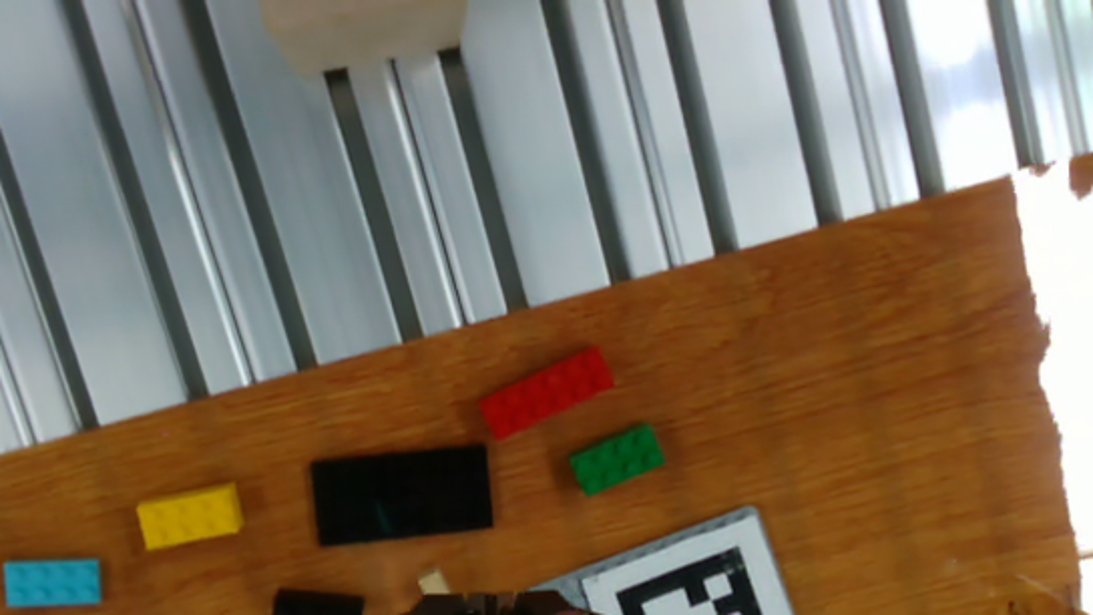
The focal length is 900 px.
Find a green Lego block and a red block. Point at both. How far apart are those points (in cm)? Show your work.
Green Lego block: at (625, 455), depth ~ 33.0 cm
Red block: at (573, 380), depth ~ 32.4 cm
Offset in the image plane ~ 3.3 cm
Depth offset = 33.0 - 32.4 = 0.6 cm
Total distance = sqrt(offset in the image plane**2 + depth offset**2) = sqrt(3.3**2 + 0.6**2) = 3.4 cm
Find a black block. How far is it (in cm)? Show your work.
Pixel: (412, 493)
Edges: (316, 504), (488, 486)
Size in the image = sqrt((488 - 316)**2 + (504 - 486)**2) = 173 px
Physical size ~ 6.3 cm
Distance from the camera = focal length * physical size / size in the image = 900 * 6.3 / 173 = 32.8 cm
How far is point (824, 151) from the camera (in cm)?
33.4
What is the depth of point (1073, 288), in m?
0.347
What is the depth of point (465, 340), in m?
0.331
